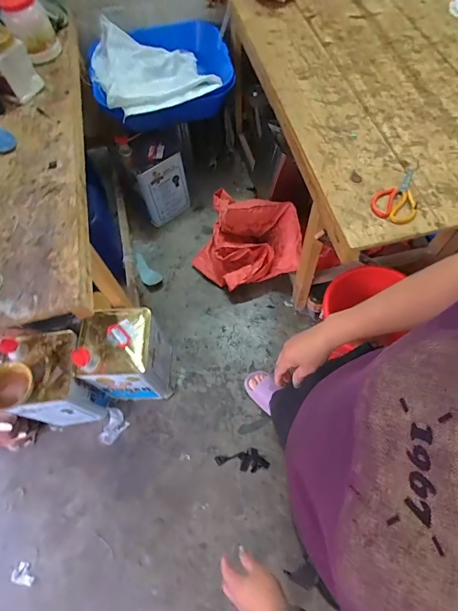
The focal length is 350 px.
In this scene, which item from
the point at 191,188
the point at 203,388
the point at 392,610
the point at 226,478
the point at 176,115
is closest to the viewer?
the point at 392,610

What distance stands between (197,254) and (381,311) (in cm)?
124.9

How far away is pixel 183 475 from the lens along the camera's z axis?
4.170ft

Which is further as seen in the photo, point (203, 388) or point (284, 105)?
point (203, 388)

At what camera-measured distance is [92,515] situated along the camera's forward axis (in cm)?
122.4

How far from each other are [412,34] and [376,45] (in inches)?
5.55

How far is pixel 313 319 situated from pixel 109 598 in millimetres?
1227

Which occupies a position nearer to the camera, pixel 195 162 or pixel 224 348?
pixel 224 348

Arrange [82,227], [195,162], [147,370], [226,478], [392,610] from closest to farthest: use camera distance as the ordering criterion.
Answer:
[392,610]
[82,227]
[147,370]
[226,478]
[195,162]

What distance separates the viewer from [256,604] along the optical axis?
49.3cm

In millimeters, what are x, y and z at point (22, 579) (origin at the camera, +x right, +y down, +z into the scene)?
(-684, 908, 1142)

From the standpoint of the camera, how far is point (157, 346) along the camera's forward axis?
123.6 centimetres

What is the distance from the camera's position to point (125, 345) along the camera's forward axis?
45.20 inches

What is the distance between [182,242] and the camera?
1748 mm

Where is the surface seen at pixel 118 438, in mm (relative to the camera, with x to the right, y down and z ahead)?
(-424, 509, 1323)

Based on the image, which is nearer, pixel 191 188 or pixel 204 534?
pixel 204 534

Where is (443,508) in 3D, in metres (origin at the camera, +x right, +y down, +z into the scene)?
(0.112, 0.106, 0.180)

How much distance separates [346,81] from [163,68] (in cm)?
89.3

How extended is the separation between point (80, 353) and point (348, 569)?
1.041 meters

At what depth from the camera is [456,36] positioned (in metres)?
1.216

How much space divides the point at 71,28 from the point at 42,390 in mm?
1576

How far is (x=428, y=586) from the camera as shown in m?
0.173

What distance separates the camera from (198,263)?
163.9cm
